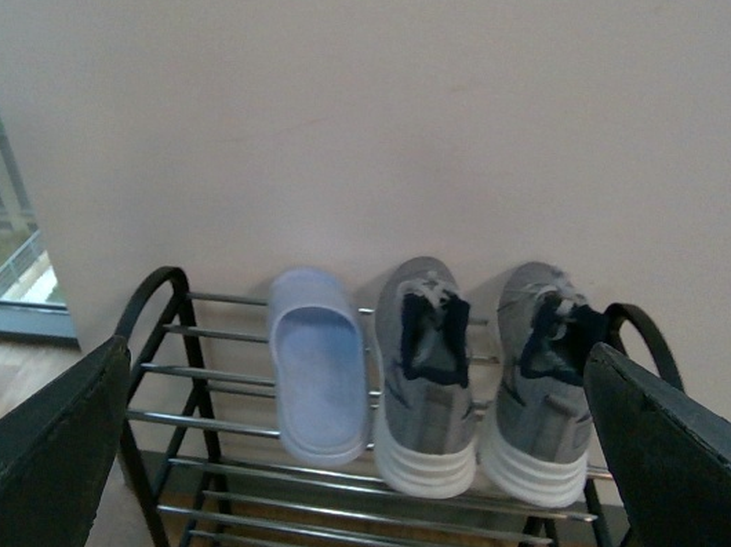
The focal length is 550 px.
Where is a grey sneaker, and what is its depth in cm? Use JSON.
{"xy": [425, 420], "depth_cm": 42.0}
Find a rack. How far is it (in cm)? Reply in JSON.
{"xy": [213, 499], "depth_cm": 83.0}
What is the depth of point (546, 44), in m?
0.47
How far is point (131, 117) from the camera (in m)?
0.54
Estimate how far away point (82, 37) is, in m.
0.50
